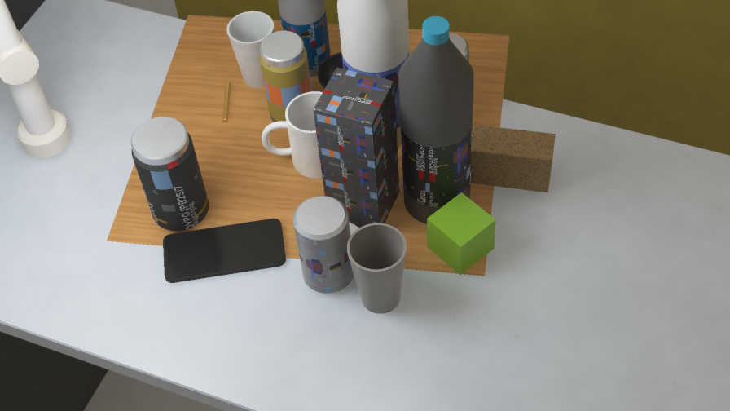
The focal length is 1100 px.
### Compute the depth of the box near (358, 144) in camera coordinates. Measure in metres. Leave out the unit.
1.3

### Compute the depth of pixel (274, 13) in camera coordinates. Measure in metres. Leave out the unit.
2.1

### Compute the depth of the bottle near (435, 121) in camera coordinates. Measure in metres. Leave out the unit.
1.3

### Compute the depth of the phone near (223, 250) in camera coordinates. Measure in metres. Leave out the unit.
1.4

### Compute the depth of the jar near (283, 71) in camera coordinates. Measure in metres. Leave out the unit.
1.5

